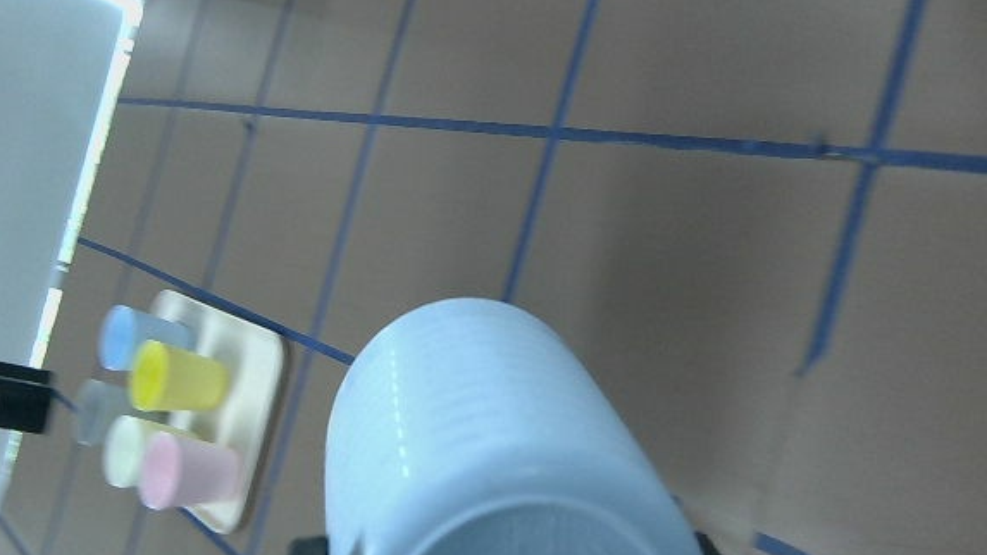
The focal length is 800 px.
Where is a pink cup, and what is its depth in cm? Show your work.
Pixel: (185, 471)
Endpoints: (141, 467), (236, 485)
Apparent span = √((236 - 141)² + (485 - 467)²) = 97 px
Real span ≈ 9.7 cm
Distance from the camera = focal length · real span / apparent span = 800 · 9.7 / 97 = 80.0 cm
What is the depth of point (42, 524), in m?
1.189
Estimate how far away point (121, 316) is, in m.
0.943
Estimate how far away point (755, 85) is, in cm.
53.4
